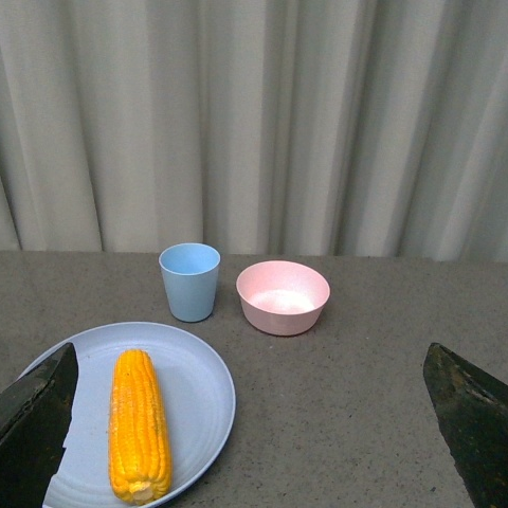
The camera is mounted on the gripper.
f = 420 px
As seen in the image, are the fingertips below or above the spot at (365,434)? above
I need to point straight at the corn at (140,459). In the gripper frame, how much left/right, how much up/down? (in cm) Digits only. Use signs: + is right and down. [-6.2, 23.2]
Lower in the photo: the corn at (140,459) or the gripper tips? the corn at (140,459)
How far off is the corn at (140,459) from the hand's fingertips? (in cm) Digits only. 27.4
